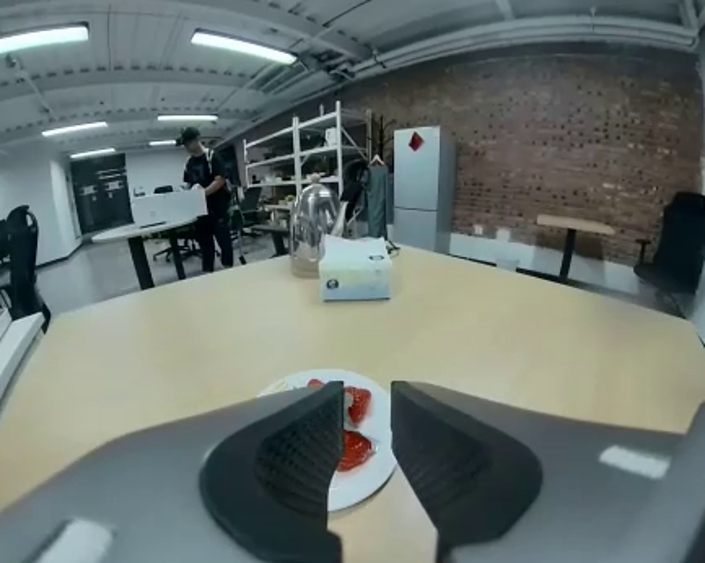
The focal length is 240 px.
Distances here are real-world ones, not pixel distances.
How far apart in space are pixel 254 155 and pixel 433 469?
5710 millimetres

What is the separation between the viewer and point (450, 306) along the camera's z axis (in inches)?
16.69

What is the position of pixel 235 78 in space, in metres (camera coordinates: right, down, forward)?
(-1.932, -3.218, 3.029)

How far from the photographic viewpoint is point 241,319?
40.6 cm

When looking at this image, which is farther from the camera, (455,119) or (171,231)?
(455,119)

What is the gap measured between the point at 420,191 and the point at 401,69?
1.842 meters

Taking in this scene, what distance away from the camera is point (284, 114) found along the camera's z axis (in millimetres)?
4222

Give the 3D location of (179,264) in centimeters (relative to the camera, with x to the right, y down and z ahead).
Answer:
(-169.4, -15.0, 214.9)

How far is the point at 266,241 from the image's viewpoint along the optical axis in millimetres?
4317

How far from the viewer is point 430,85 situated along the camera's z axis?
2.366 metres

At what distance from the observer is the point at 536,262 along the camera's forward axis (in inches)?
89.37

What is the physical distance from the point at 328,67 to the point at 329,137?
1116 millimetres

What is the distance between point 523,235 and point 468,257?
0.706 metres

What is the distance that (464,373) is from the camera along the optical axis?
0.896ft

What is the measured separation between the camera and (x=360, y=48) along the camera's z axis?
2442 millimetres

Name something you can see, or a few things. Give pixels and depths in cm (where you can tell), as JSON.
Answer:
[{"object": "plate", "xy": [280, 386]}, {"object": "strawberries", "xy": [354, 415], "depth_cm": 21.3}]

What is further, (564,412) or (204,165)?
(204,165)

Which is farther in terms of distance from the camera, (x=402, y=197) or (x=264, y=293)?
(x=402, y=197)
